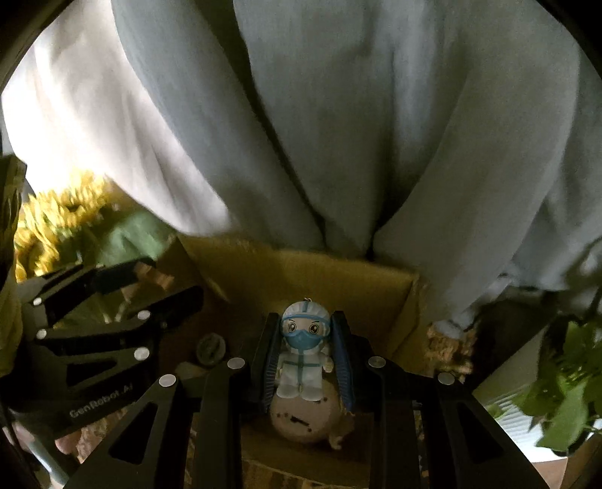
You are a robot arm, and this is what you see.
Measured from the camera, the surface at (304, 426) is 16.4 centimeters away.
As the crow flies, the cardboard box at (339, 278) to the small figurine at (303, 354) is 9.0 centimeters.
Of the cardboard box at (339, 278) and the small figurine at (303, 354), the more remote from the camera is the cardboard box.
The camera is separated from the pale ball at (301, 421) by 16.7 centimeters.
Relative to the camera, the surface at (406, 345) sits at a depth of 15.5 centimeters.
The distance separating the surface at (304, 426) and the pale ball at (301, 421) is roughly 0.6 centimeters.
The surface at (275, 249) appears at a camera distance of 18.6 centimeters.
From the camera's viewpoint, the farther of the surface at (326, 219) and the surface at (225, 256) is the surface at (225, 256).
